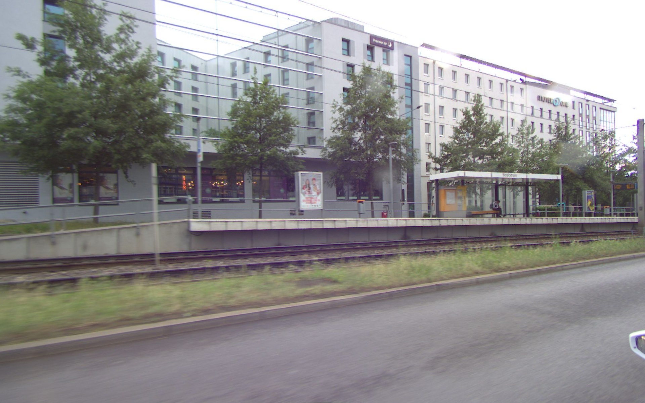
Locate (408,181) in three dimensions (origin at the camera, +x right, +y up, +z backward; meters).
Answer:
(11.31, 2.92, -44.78)

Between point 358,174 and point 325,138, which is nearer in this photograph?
point 358,174

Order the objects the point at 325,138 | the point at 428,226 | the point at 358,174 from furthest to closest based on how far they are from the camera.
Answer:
the point at 325,138
the point at 358,174
the point at 428,226

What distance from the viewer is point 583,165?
1824 inches

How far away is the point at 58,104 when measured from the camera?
18901mm

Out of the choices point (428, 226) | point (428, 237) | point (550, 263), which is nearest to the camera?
point (550, 263)

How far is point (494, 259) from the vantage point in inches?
314

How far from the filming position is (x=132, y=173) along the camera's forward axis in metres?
30.5

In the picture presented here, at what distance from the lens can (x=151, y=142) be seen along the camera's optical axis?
21.6m

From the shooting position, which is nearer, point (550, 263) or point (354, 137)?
point (550, 263)

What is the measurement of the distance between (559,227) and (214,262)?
85.5 feet

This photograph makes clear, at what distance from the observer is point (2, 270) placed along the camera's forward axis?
797 cm

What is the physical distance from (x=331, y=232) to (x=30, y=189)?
1065 inches

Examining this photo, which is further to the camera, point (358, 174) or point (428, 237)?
point (358, 174)

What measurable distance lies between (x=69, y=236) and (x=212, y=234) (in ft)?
14.9

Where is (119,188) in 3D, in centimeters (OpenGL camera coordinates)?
(-1863, 135, -3006)

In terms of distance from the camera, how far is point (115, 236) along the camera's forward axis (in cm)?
1155

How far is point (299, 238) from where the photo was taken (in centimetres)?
1492

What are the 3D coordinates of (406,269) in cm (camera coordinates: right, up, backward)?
(164, -127, -667)

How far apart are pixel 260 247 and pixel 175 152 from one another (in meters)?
17.2

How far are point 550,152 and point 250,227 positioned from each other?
43.9 metres

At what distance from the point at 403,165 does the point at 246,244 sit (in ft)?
72.8

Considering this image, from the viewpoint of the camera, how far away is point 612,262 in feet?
30.2
